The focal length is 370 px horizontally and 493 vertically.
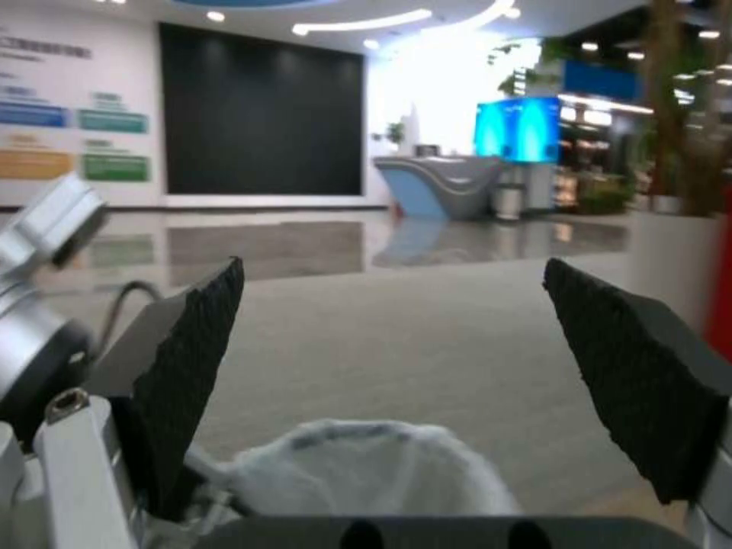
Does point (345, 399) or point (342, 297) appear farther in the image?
point (342, 297)

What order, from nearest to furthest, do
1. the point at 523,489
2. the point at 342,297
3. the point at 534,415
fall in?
the point at 523,489
the point at 534,415
the point at 342,297

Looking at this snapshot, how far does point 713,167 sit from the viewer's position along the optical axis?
51.25 inches

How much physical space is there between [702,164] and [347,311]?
5.239 feet

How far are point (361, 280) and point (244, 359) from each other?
117.9cm

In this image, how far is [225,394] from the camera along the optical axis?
126.0cm

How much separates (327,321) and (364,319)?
7.64 inches

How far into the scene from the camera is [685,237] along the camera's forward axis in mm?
1296

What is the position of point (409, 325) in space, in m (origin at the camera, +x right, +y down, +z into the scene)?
(0.226, 0.182, 1.818)

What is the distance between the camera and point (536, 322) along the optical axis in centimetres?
178.6

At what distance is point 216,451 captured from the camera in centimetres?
99.7

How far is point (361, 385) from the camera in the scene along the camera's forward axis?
4.304 ft

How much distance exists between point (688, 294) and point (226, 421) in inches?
66.05

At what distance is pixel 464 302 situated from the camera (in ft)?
6.895

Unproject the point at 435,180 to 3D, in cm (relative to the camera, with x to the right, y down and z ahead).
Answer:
(96.2, -96.7, 485.6)

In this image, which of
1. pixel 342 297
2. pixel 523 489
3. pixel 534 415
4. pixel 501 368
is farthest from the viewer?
pixel 342 297

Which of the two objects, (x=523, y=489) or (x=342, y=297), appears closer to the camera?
(x=523, y=489)

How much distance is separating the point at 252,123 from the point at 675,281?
17.305ft

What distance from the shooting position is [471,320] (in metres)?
1.834

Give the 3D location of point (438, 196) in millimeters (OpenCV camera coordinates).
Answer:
(992, -806, 4852)

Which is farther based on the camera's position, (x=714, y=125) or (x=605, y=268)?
(x=605, y=268)

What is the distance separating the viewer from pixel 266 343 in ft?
5.438

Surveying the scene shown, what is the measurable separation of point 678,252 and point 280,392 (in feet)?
4.964
